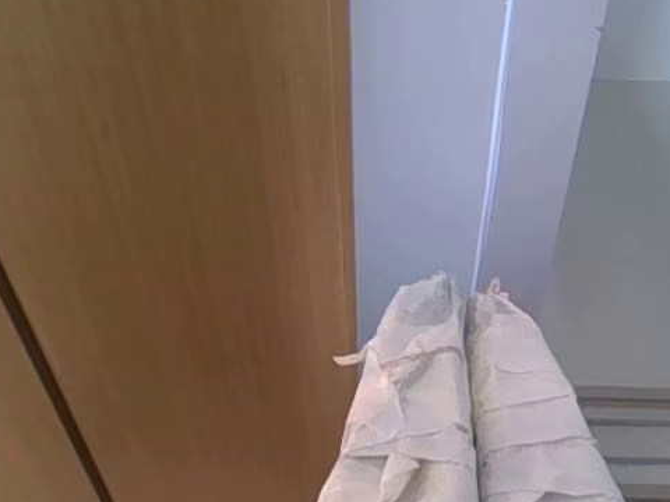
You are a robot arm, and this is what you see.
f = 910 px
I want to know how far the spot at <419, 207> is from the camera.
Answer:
About 507 mm
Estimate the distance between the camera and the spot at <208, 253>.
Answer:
About 382 mm
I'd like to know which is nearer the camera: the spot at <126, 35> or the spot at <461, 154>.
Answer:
The spot at <126, 35>
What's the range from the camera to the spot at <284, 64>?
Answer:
About 314 mm
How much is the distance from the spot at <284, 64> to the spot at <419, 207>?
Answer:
About 207 mm
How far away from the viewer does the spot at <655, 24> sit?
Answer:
About 1105 mm
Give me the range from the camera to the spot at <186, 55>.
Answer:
About 313 mm
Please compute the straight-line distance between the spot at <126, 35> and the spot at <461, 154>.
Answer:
About 217 mm
